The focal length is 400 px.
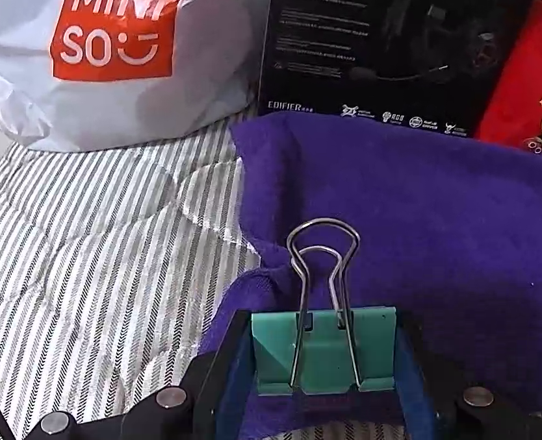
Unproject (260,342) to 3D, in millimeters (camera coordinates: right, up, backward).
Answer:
(-4, -35, -111)

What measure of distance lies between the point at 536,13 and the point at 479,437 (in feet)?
1.067

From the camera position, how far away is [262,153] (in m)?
0.264

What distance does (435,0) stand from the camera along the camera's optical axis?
25.3 cm

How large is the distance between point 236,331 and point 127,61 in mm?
198

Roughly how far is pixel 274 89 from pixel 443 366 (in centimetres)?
28.8

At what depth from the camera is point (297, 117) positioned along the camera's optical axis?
11.47 inches

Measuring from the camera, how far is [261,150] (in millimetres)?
266

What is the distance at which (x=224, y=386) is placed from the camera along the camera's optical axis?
8.0 cm

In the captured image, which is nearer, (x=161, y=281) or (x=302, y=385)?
(x=302, y=385)

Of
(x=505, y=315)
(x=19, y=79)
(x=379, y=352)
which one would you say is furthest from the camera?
(x=19, y=79)

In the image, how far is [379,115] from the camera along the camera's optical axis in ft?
1.104

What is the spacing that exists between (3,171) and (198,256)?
0.659ft

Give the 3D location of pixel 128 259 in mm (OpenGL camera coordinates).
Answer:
(-92, -25, -244)

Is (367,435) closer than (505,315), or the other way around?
(367,435)

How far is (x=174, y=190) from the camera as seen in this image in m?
0.289

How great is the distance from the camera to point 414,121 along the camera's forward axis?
33.8cm

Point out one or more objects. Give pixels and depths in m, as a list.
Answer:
- black box [394, 8]: 0.264 m
- purple towel [446, 235]: 0.268 m
- green binder clip [322, 348]: 0.108 m
- bed [71, 274]: 0.231 m
